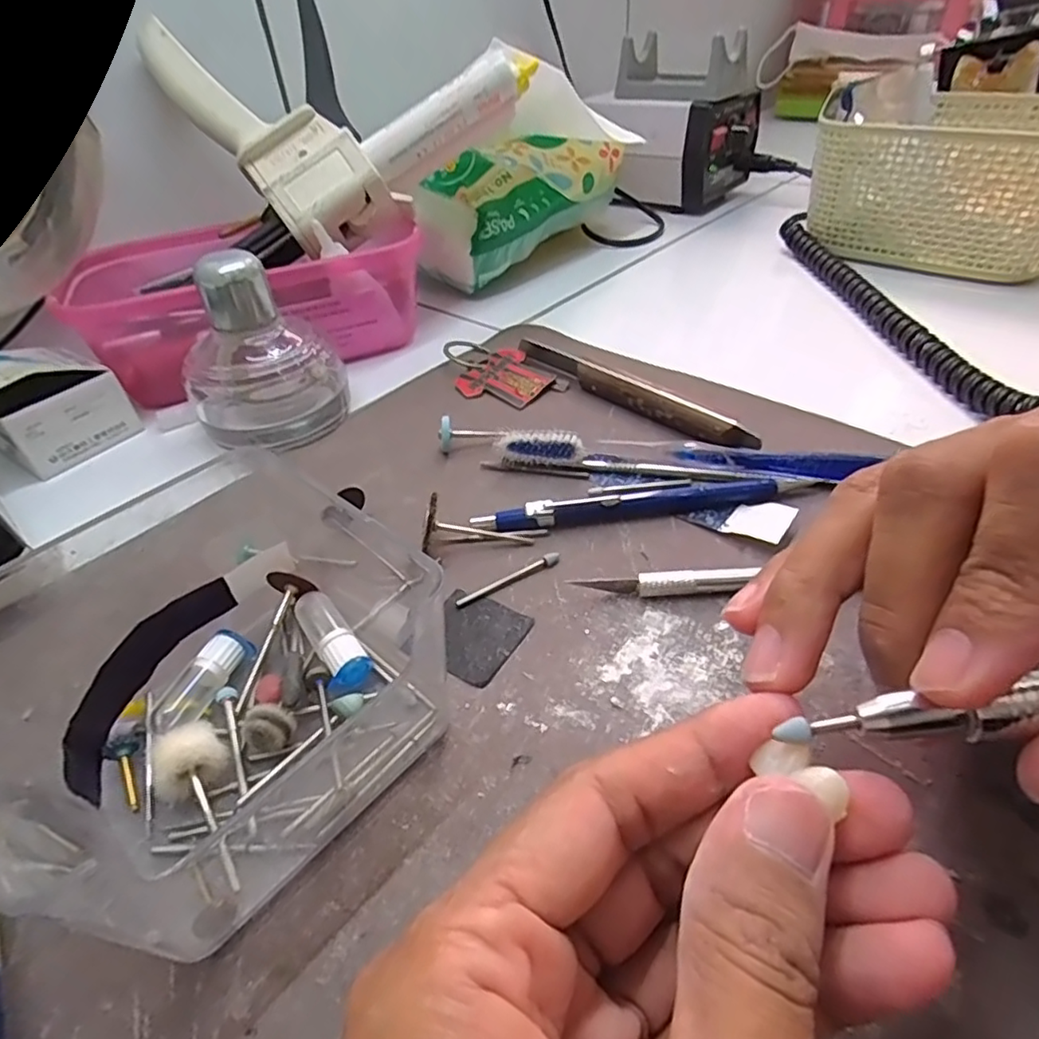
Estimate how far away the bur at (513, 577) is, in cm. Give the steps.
Edges: (455, 604), (559, 556)
Physical size parallel to the image plane: about 4.2 cm
Size in the image = sqrt((559 - 455)^2 + (604 - 556)^2) = 115 px
Focal length: about 620 px
Distance = focal length * physical size / size in the image = 620 * 4.2 / 115 = 22.6 cm
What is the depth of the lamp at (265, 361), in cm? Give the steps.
Edges: (234, 247), (234, 448)
Physical size parallel to the image plane: about 9.8 cm
Size in the image = 448 - 247 = 201 px
Distance = focal length * physical size / size in the image = 620 * 9.8 / 201 = 30.2 cm
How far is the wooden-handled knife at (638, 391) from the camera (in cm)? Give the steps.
Edges: (517, 345), (759, 448)
Physical size parallel to the image plane: about 12.9 cm
Size in the image = sqrt((759 - 517)^2 + (448 - 345)^2) = 263 px
Distance = focal length * physical size / size in the image = 620 * 12.9 / 263 = 30.4 cm
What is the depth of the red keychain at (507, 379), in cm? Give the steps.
Edges: (444, 355), (556, 378)
Physical size parallel to the image plane: about 6.3 cm
Size in the image = sqrt((556 - 444)^2 + (378 - 355)^2) = 114 px
Distance = focal length * physical size / size in the image = 620 * 6.3 / 114 = 34.3 cm
